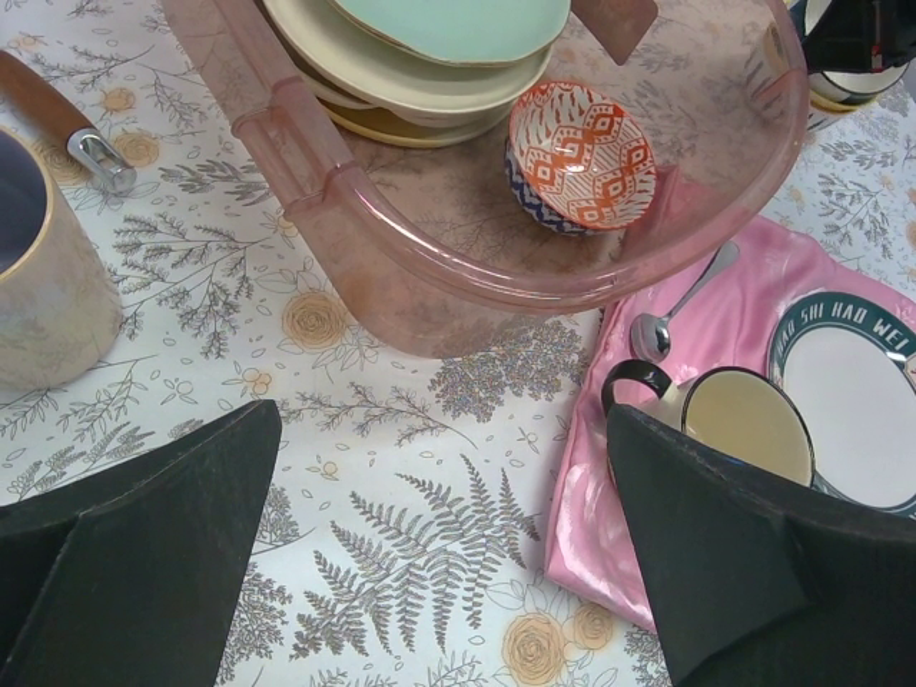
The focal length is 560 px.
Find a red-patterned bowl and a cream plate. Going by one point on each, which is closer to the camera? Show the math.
Red-patterned bowl: pixel (583, 153), depth: about 43.4 cm
Cream plate: pixel (364, 65), depth: about 35.0 cm
Comparison: 35.0 < 43.4
Answer: cream plate
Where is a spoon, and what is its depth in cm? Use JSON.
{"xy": [650, 337], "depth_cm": 40.0}
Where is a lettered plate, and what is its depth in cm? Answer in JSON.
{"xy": [840, 354], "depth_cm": 46.3}
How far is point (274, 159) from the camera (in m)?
0.217
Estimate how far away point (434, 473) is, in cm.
34.2
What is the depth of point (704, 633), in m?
0.095
